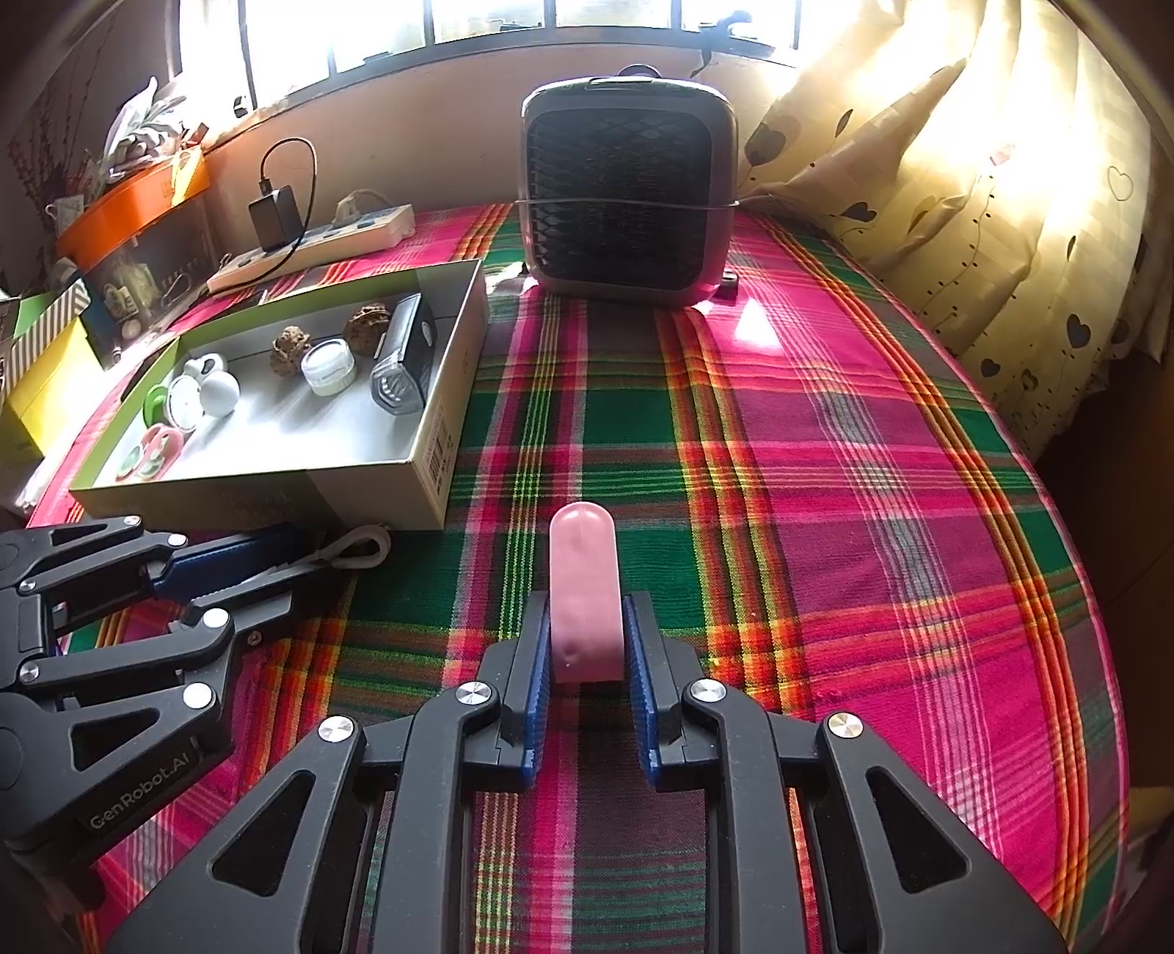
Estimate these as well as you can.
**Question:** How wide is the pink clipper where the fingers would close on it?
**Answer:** 1.7 cm.

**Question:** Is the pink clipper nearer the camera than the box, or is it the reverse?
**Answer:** The pink clipper.

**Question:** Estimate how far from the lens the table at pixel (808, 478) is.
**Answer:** 15.9 cm.

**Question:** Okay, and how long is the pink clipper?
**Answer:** 4.7 cm.

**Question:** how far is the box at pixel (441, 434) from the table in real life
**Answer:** 13.7 cm.

